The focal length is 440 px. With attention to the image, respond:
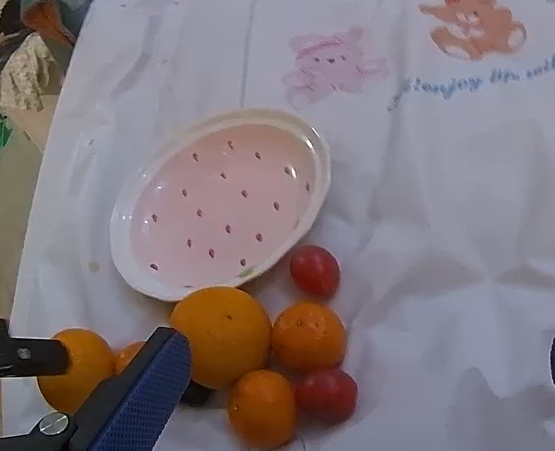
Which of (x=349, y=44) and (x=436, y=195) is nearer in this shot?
(x=436, y=195)

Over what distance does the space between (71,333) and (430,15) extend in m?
0.47

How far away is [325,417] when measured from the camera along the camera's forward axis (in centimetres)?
21.8

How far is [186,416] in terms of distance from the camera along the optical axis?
25.6 cm

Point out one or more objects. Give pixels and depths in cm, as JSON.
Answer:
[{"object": "bowl", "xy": [128, 260], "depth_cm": 34.4}, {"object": "large orange", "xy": [82, 373], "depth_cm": 25.3}]

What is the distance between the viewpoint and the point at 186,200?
394mm

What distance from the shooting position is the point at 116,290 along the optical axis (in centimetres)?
33.6

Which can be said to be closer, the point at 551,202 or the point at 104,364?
the point at 551,202

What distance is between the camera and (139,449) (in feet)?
0.28

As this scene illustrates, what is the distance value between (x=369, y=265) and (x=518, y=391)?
128 mm

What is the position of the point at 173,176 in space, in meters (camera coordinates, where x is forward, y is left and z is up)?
(0.409, 0.100, 0.045)

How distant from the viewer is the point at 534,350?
0.19 m

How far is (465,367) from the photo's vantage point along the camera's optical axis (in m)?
0.20

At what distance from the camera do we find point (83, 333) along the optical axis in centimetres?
27.7

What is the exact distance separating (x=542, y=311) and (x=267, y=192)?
23.5 cm

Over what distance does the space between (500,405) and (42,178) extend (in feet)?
1.74

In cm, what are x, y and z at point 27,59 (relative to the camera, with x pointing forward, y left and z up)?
(77.6, 55.6, 33.5)

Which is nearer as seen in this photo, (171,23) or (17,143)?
(171,23)
